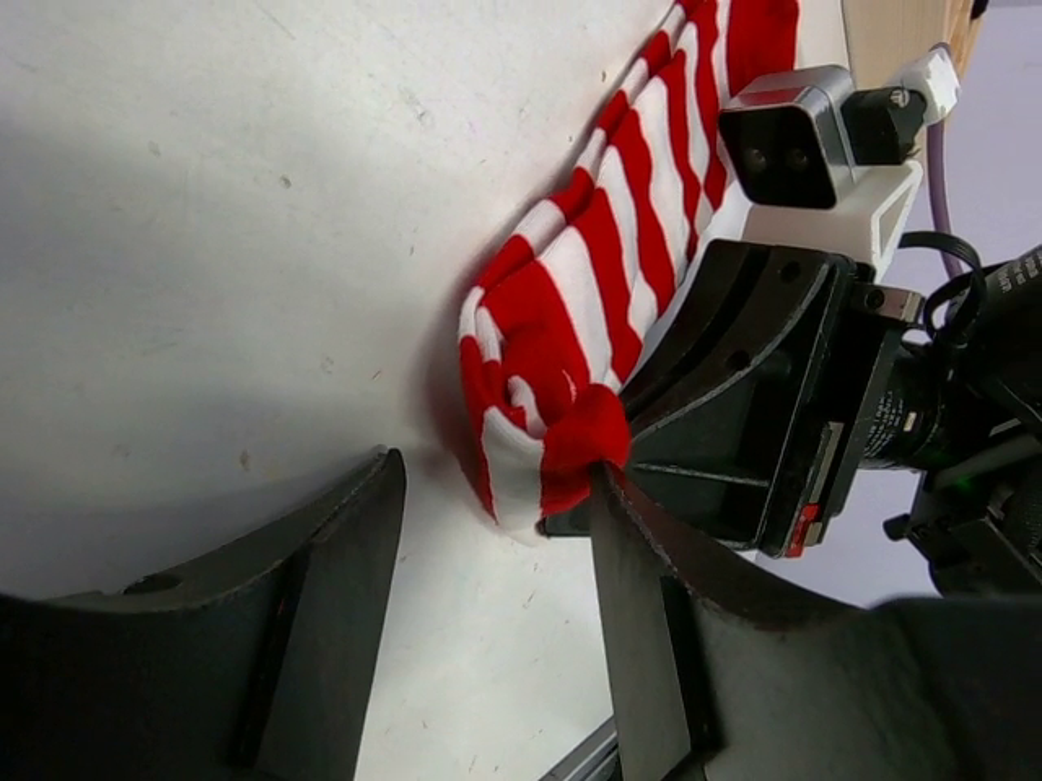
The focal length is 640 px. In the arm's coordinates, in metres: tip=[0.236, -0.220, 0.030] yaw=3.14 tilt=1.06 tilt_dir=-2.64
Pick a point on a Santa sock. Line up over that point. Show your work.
Santa sock: pixel (565, 301)
Going straight down, the gripper lands at: (421, 443)
Offset right in the image ≈ 0.040 m
Offset up in the image ≈ 0.029 m
Image right, in the arm's axes = (cos(yaw), sin(yaw)) = (cos(3.14), sin(3.14)) = (-1.000, 0.002)
Image up, in the arm's axes = (-sin(yaw), cos(yaw)) = (-0.002, -1.000)
Move = offset right × image right + offset up × image up = 0.040 × (-1.000, 0.002) + 0.029 × (-0.002, -1.000) = (-0.040, -0.029) m
Goal = tip + move = (0.236, -0.220) + (-0.040, -0.029) = (0.196, -0.249) m
Distance to move = √((-0.040)² + (-0.029)²) = 0.049 m
Already lined up (within 0.02 m)? 0.049 ≥ 0.02, so no
